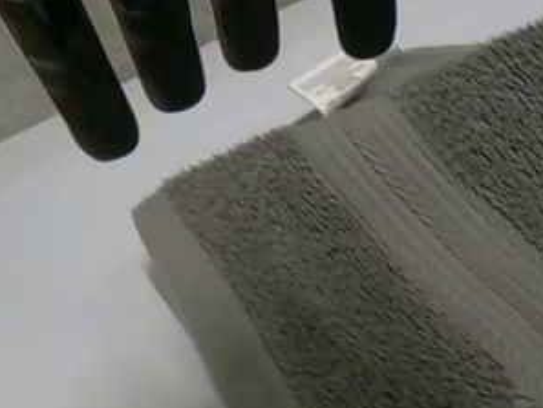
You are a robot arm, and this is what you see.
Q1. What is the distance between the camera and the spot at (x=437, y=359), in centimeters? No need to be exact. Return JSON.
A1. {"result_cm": 19}

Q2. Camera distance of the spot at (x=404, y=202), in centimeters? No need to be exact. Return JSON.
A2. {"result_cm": 24}

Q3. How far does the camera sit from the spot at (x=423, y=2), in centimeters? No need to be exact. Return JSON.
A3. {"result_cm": 55}

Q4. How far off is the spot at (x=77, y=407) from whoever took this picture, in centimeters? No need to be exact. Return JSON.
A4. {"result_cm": 24}

